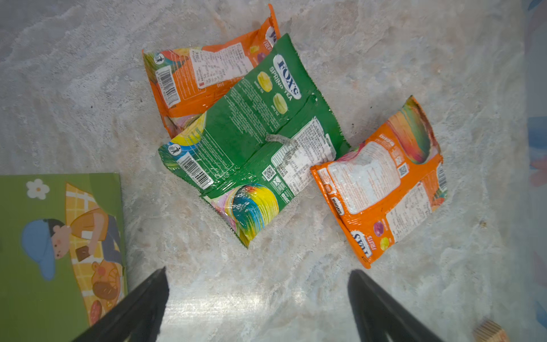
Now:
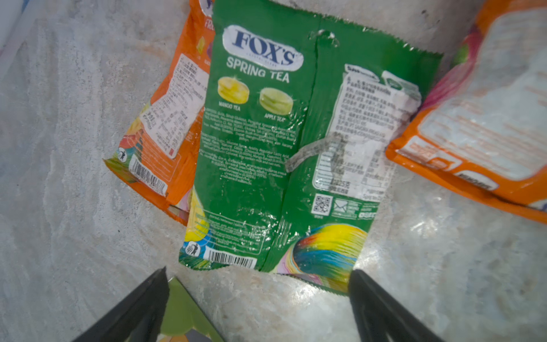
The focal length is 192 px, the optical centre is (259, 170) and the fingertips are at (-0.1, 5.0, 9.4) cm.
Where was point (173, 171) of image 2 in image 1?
[192, 95]
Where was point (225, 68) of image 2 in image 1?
[267, 69]
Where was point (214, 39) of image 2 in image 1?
[269, 54]
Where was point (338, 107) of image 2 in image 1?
[303, 129]
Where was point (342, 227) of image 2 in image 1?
[271, 194]
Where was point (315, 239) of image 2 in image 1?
[253, 191]
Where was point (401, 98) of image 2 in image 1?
[328, 150]
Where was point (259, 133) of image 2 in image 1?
[263, 111]
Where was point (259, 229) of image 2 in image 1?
[230, 162]
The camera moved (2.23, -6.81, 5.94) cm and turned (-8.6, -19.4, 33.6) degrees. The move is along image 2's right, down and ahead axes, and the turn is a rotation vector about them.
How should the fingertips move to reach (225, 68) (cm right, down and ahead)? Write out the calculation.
Match in image 1: (267, 69)
Lens distortion: small
Corrected for the turn = (267, 69) rotated by (8.6, 19.4, -33.6) degrees = (260, 23)
Parallax in y = 23 - 68 = -45 px
Pixels from centre = 23 - 170 = -147 px
Depth = (focal length · move down - pixels from centre · move ahead) / parallax = (192 · (-6.81) - (-147) · 5.94) / (-45) = (-1307.52 - (-873.18)) / (-45) = -434.34 / (-45) = 9.7 cm
Right of the camera ≈ -1.7 cm
Down from the camera ≈ -4.8 cm
Offset = (right, down, depth) - fingertips = (-1.7, -4.8, 9.7) - (-0.1, 5.0, 9.4) = (-1.6, -9.8, 0.3) cm
Between the fingers? no
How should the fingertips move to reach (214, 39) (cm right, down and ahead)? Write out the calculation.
Match in image 1: (269, 54)
Lens distortion: small, but non-square pixels can throw off triangulation
Depth ≈ 10.2 cm
Right of the camera ≈ -2.3 cm
Down from the camera ≈ -6.5 cm
Offset = (right, down, depth) - fingertips = (-2.3, -6.5, 10.2) - (-0.1, 5.0, 9.4) = (-2.2, -11.5, 0.8) cm
Between the fingers? no
